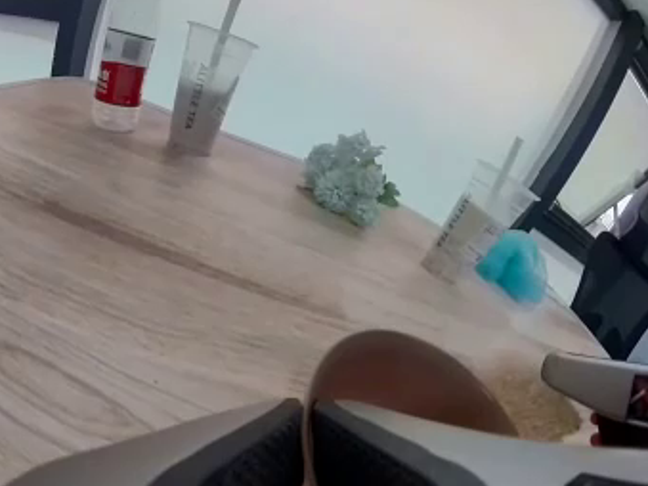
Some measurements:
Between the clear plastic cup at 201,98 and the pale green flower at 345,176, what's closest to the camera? The clear plastic cup.
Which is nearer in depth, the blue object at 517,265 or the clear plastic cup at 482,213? The clear plastic cup.
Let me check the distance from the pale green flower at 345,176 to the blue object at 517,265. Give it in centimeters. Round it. 36 centimeters.
